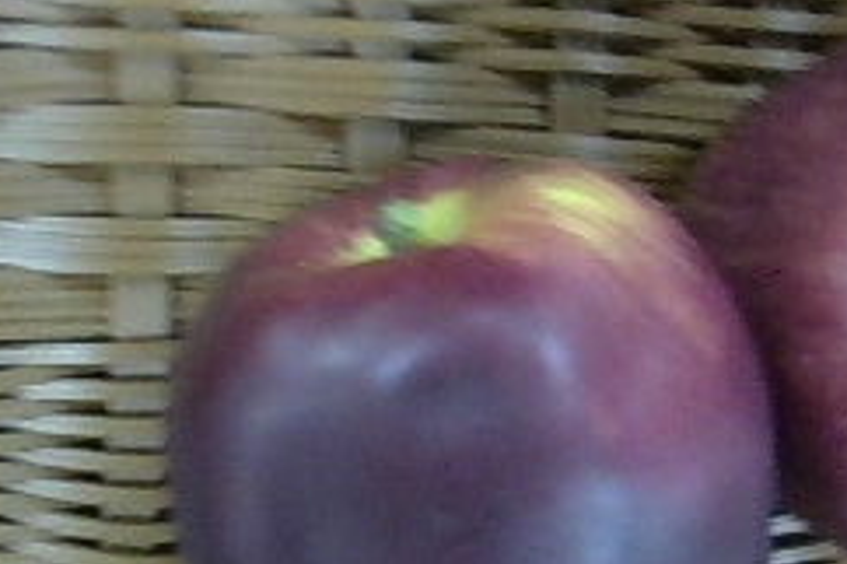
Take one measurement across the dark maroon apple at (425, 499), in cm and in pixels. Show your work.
Real size ~ 7.3 cm
Endpoints: (176, 499), (771, 499)
Apparent size = 771 - 176 = 595 px
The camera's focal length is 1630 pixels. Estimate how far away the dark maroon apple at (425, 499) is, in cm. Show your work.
Distance = focal length * real size / apparent size = 1630 * 7.3 / 595 = 20.0 cm
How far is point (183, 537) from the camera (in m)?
0.211
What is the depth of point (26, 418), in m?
0.247
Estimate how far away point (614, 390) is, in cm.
18.5
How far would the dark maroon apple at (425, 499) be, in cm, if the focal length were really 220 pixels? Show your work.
Distance = focal length * real size / apparent size = 220 * 7.3 / 595 = 2.7 cm
